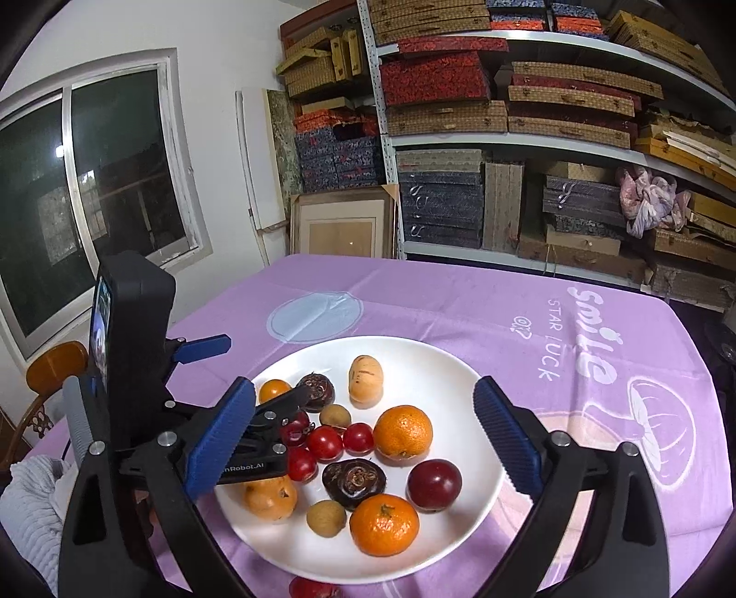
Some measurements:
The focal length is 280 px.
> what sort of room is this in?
it's a room with a window and shelves stacked with patterned boxes.
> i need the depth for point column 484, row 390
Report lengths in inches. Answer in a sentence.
The camera sees point column 484, row 390 at a depth of 4.0in.
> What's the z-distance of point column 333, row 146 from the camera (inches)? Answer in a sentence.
The camera is separated from point column 333, row 146 by 54.1in.
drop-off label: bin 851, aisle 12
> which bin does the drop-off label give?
bin 851
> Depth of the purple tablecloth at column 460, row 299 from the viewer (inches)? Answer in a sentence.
Relative to the camera, the purple tablecloth at column 460, row 299 sits at a depth of 17.4in.
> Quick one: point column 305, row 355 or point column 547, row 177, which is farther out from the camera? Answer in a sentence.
Of point column 547, row 177 and point column 305, row 355, the one farther from the camera is point column 547, row 177.
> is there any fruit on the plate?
yes, there is
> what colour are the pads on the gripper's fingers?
dark blue
